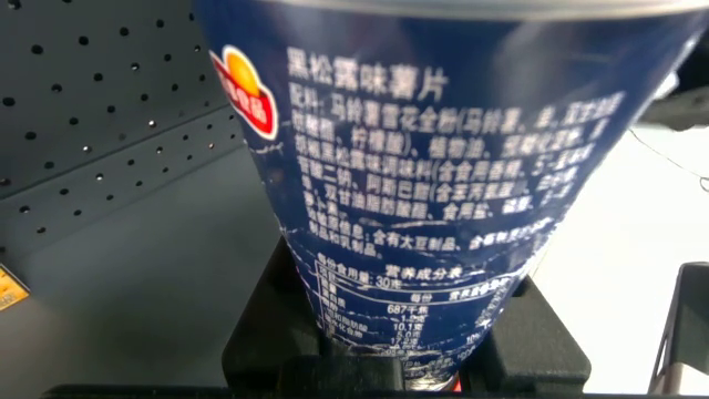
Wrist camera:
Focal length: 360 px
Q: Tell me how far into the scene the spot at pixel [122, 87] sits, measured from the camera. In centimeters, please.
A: 24.4 centimeters
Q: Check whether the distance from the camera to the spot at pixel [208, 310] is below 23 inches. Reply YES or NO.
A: YES
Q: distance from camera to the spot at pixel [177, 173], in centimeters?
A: 32.5 centimeters
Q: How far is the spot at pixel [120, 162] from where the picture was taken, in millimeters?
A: 273 millimeters
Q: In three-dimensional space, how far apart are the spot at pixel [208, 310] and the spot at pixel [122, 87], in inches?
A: 6.5 inches
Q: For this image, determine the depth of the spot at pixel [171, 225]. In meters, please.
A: 0.292 meters
